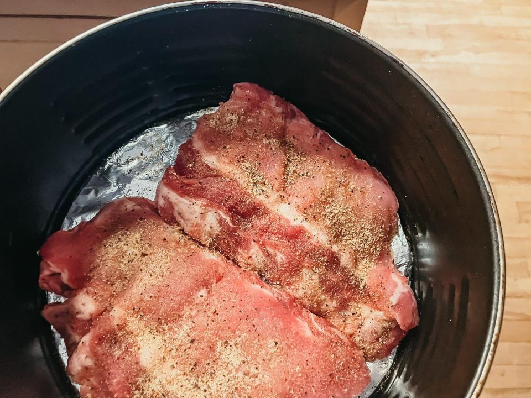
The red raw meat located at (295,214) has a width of 8.7 centimeters.
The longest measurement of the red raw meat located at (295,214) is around 16.5 centimeters.
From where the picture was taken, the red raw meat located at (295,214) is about 28.6 centimeters away.
